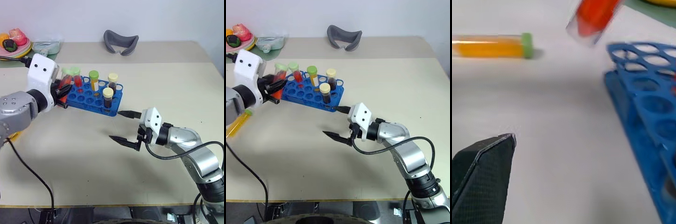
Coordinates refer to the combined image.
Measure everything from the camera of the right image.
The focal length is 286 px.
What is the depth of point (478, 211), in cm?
6.8
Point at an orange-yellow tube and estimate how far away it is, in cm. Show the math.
Pixel: (488, 47)
Edge pixels: (488, 35), (488, 57)
Apparent size = 57 − 35 = 22 px
Physical size ≈ 3.0 cm
Depth = focal length × physical size ÷ apparent size = 286 × 3.0 ÷ 22 = 39.0 cm
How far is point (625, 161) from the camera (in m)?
0.24
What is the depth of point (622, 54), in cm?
36.1
